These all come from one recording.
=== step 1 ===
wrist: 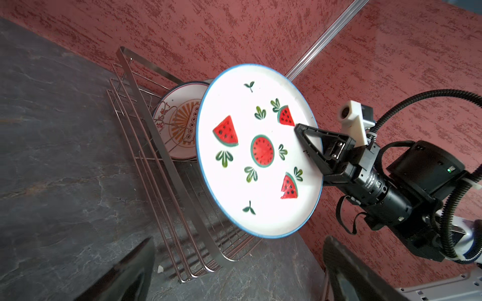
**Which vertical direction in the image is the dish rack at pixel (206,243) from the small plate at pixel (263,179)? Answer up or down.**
Down.

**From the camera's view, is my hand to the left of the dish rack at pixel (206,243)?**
No.

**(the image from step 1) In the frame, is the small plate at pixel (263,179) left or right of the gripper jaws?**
Right.

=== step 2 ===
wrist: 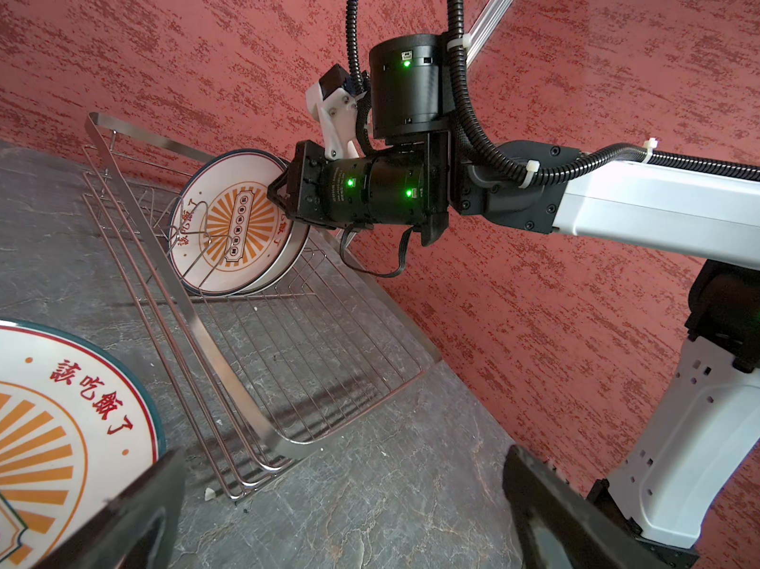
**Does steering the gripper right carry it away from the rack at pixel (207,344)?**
Yes.

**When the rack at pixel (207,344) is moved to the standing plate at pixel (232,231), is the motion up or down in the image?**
Up.

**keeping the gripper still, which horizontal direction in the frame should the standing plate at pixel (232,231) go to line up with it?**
Right.

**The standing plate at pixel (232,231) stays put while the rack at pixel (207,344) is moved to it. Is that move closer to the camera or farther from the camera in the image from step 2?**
Farther.

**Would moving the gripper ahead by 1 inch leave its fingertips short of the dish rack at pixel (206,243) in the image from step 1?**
Yes.

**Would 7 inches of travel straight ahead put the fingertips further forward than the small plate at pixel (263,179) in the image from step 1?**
Yes.

